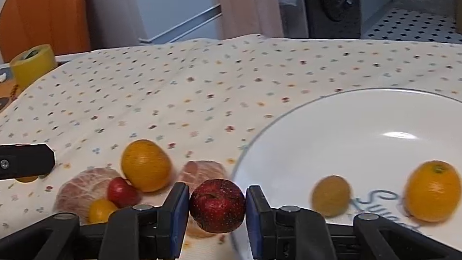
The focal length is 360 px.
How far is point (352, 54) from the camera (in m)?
0.42
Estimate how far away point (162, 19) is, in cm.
108.6
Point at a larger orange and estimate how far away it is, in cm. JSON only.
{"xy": [146, 165], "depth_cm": 26.9}
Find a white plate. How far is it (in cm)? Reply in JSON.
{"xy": [378, 115], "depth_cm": 26.6}
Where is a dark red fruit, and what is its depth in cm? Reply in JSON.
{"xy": [218, 205], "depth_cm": 12.8}
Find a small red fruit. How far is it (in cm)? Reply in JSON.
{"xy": [121, 192], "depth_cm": 26.4}
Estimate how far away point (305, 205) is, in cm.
23.3
